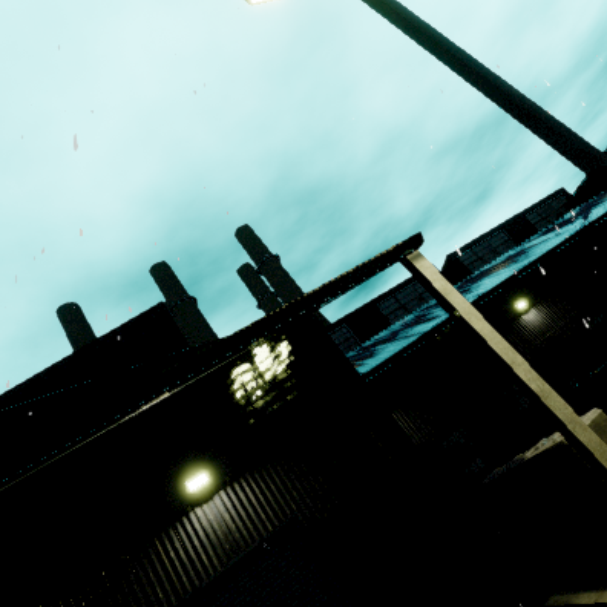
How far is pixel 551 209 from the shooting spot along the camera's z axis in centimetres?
2991

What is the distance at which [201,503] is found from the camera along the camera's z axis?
11.5 m

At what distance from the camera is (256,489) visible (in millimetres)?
11664

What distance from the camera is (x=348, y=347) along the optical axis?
23.9m

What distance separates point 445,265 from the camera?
27710 mm

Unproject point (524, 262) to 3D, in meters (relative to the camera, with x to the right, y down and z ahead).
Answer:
(7.66, -1.44, 16.27)

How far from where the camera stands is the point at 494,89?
4.95m

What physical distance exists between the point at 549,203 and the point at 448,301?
2726 centimetres

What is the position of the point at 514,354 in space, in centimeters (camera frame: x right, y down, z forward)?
(312, 73, 708)

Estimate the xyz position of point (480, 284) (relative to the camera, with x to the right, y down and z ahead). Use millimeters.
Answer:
(6542, -760, 17515)

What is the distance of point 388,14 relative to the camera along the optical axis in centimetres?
569

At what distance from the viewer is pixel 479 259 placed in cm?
2734

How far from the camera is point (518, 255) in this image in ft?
64.2

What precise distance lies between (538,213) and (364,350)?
60.6ft
